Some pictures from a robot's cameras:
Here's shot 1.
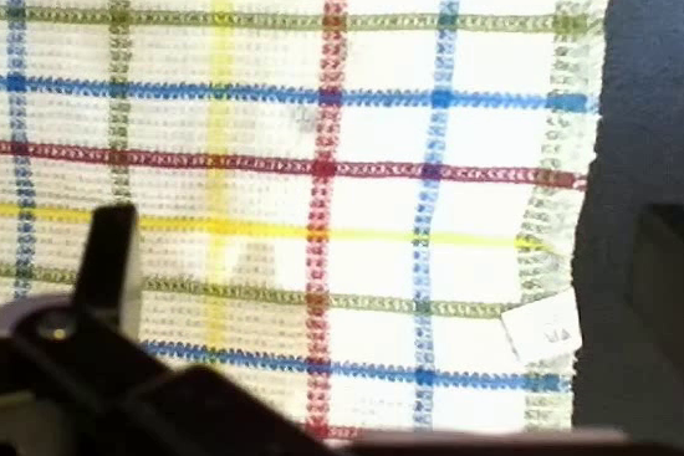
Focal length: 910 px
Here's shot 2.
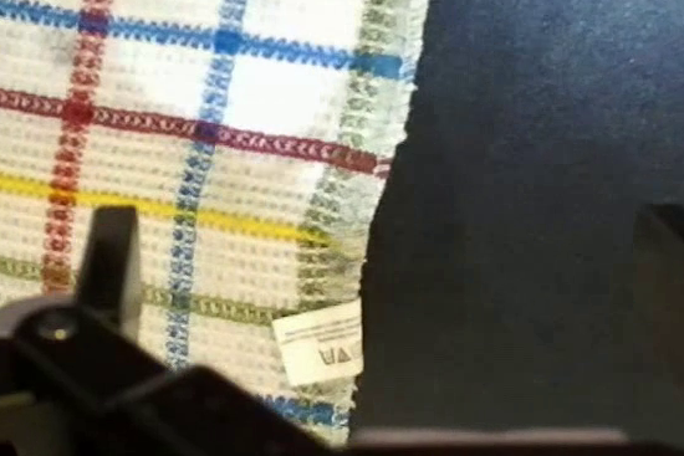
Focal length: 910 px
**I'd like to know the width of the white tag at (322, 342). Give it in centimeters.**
2.7

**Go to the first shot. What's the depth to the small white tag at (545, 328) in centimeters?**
36.0

